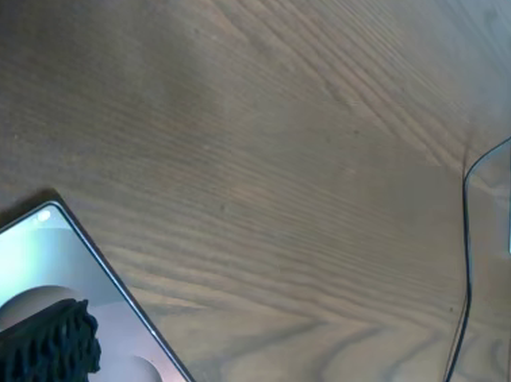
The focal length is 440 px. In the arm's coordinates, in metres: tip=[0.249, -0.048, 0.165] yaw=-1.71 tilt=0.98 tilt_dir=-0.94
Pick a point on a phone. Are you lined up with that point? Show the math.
Phone: at (37, 265)
Spot straight below the gripper: (62, 279)
Offset right in the image ≈ -0.011 m
Offset up in the image ≈ 0.008 m
Image right, in the arm's axes = (cos(yaw), sin(yaw)) = (cos(-1.71), sin(-1.71)) = (-0.139, -0.990)
Image up, in the arm's axes = (-sin(yaw), cos(yaw)) = (0.990, -0.139)
Move = offset right × image right + offset up × image up = -0.011 × (-0.139, -0.990) + 0.008 × (0.990, -0.139) = (0.009, 0.010) m
Goal = tip + move = (0.249, -0.048) + (0.009, 0.010) = (0.258, -0.038) m
Distance to move = √(0.009² + 0.010²) = 0.013 m
Lined up (within 0.02 m)? 0.013 < 0.02, so yes
